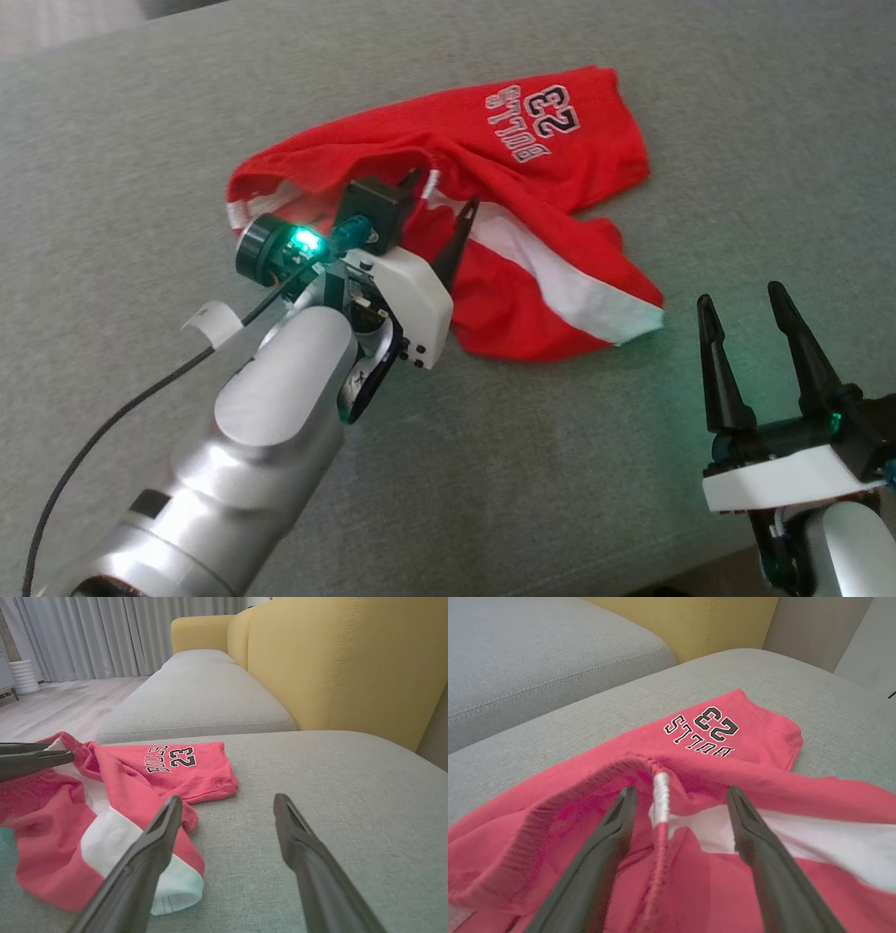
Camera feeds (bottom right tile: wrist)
**Question:** Say how much deeper pixel (888,621) sits than the grey seat cushion at (849,723). In inches, please. Digits only.
**Answer:** 15.3

**Question:** Please identify which of pixel (802,612) and pixel (732,801) is nearest the camera.
**Answer:** pixel (732,801)

**Question:** Estimate the distance between the camera and pixel (803,843). In inches, please. Digits only.
**Answer:** 4.9

**Question:** Range to the crumpled red garment at (778,789)? In inches, please. Digits only.
**Answer:** 4.8

**Question:** What depth would a depth sensor at the camera report for pixel (699,616)? In inches, please. Digits only.
**Answer:** 20.5

